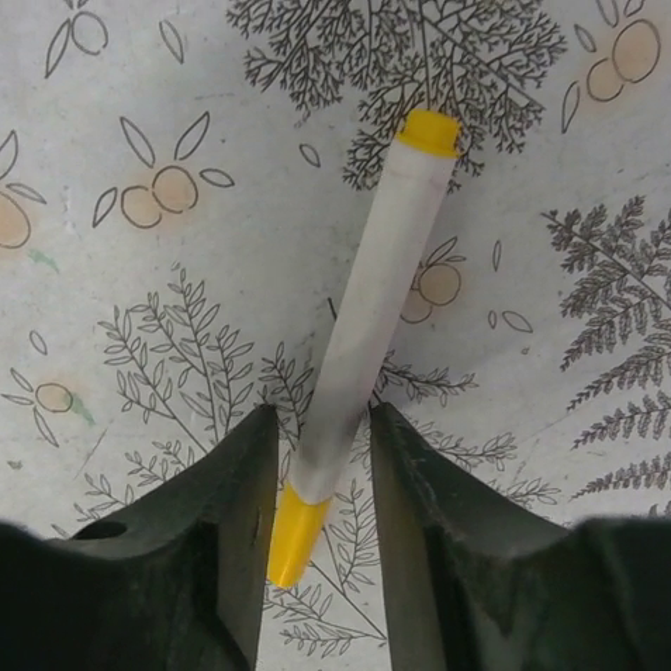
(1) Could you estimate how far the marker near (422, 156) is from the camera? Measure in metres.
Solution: 0.115 metres.
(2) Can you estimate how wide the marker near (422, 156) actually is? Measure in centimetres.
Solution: 1.2 centimetres.
